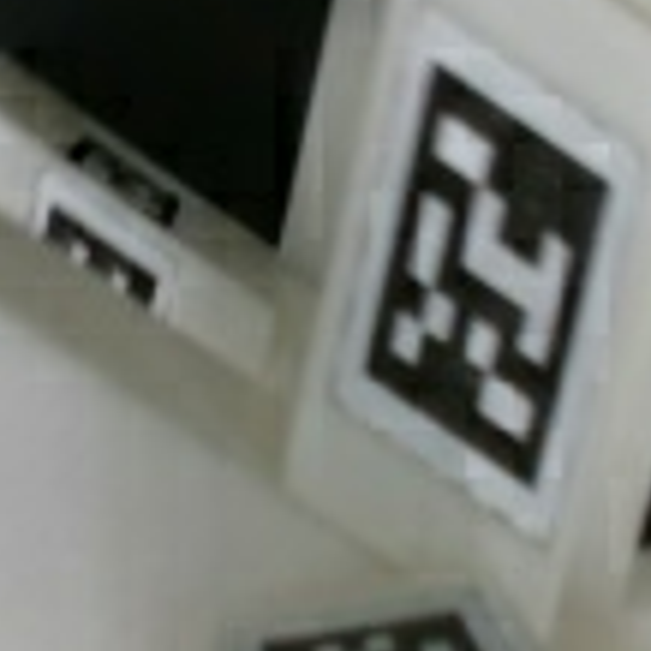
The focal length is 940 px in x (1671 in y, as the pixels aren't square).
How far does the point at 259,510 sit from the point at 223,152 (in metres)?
0.102

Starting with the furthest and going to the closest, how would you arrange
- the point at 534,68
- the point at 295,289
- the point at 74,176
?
the point at 295,289
the point at 74,176
the point at 534,68

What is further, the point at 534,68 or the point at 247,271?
the point at 247,271

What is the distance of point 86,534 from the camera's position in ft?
0.325

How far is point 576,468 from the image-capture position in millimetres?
104

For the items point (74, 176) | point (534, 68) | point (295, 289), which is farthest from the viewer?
point (295, 289)

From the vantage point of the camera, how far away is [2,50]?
19.1 cm

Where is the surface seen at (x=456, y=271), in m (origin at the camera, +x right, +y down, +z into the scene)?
(0.014, -0.003, 0.101)

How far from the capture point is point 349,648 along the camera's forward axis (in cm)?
9.0

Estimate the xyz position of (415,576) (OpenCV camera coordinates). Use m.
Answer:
(0.010, 0.015, 0.103)

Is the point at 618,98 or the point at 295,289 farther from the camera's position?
the point at 295,289

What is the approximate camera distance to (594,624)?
0.373 ft

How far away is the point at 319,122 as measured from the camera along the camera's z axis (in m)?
0.196

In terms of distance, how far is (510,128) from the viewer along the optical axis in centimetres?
10.0

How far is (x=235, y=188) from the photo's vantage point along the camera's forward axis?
19.7cm

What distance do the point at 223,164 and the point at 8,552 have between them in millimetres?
103

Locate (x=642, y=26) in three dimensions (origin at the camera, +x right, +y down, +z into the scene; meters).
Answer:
(0.033, -0.017, 0.100)

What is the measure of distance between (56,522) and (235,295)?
7.5cm

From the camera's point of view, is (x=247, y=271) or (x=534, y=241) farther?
(x=247, y=271)

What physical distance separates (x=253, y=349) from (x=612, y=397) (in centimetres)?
7.9

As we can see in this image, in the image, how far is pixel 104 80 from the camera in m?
0.193
